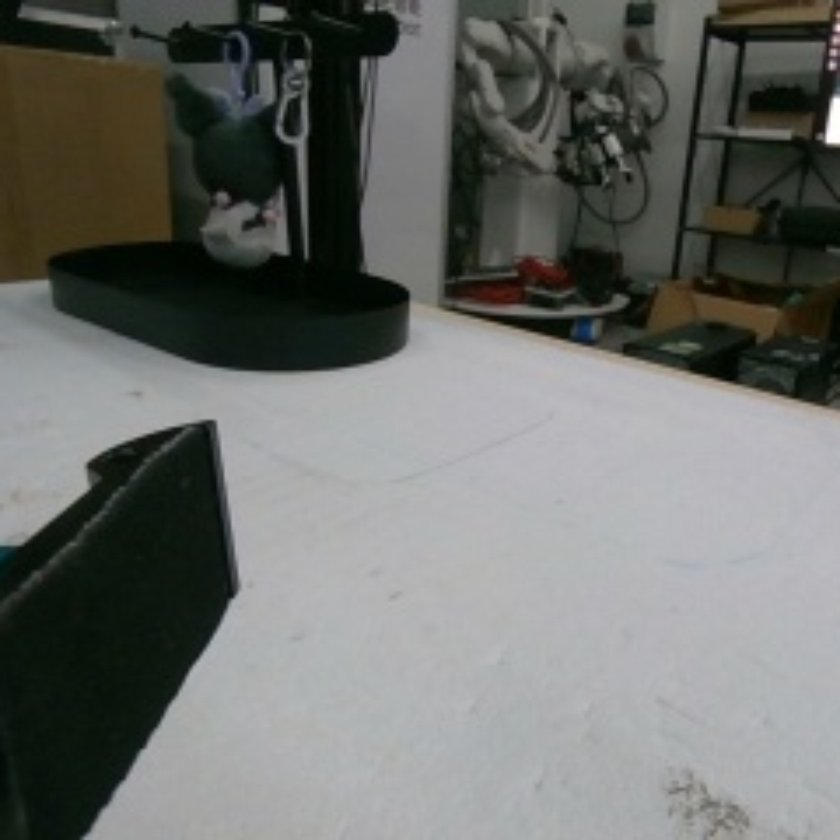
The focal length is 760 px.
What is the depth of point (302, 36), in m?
0.472
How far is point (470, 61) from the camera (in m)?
2.621
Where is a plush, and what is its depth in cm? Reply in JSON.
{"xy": [225, 120], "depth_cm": 52.7}
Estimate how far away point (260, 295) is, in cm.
59.4
